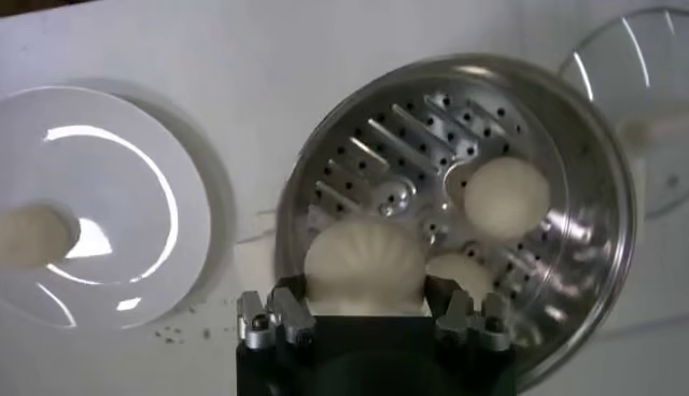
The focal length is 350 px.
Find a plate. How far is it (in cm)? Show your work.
Location: (94, 161)
Edge pixels: (104, 94), (104, 328)
Apparent size = 328 - 94 = 234 px
Physical size ≈ 31.6 cm
Distance = focal length × physical size / apparent size = 350 × 31.6 / 234 = 47.3 cm
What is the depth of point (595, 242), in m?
0.327
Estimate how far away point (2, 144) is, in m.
0.428
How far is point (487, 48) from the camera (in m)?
0.459
